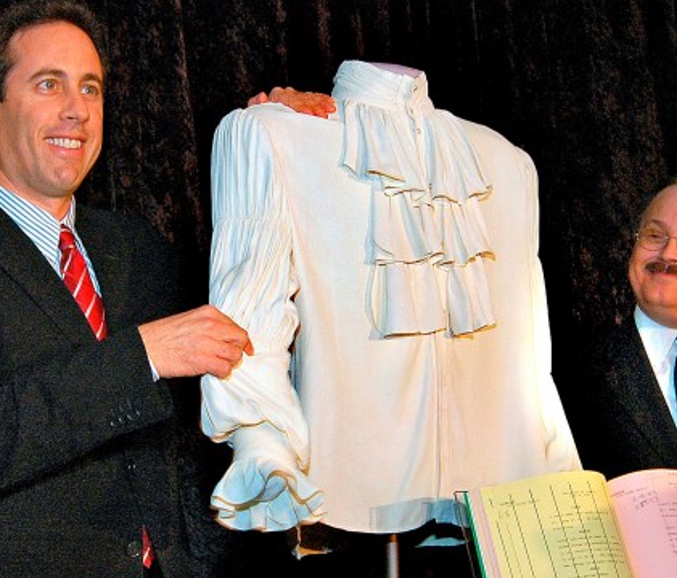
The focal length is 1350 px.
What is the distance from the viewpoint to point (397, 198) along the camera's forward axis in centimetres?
225

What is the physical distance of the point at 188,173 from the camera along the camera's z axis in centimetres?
314

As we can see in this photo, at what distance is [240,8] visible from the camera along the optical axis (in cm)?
330

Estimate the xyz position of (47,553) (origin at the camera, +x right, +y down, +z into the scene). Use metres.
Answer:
(-0.41, 0.37, 1.91)

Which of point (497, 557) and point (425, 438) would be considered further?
point (425, 438)

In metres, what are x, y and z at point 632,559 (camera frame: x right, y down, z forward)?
(0.42, 0.38, 1.89)

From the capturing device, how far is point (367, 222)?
224 cm

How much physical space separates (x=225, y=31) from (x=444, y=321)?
1.32 meters

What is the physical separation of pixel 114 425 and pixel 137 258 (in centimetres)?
48

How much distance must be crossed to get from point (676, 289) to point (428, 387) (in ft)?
2.33

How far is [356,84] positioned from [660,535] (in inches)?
36.0

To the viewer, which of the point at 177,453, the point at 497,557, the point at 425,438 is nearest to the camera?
the point at 497,557

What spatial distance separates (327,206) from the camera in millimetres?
2215

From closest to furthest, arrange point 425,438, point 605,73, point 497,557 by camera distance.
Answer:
point 497,557, point 425,438, point 605,73

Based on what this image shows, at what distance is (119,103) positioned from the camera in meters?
3.10

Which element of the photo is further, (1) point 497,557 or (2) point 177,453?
(2) point 177,453

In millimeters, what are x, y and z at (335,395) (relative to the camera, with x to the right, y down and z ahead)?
(-5, 168, 2143)

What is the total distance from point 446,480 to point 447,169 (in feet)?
1.71

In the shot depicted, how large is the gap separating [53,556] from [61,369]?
0.87 ft

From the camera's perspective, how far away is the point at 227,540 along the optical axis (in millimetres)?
3000

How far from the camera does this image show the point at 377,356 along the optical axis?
2178 millimetres

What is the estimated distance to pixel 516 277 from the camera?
2.32 meters

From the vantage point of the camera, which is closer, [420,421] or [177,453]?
[420,421]
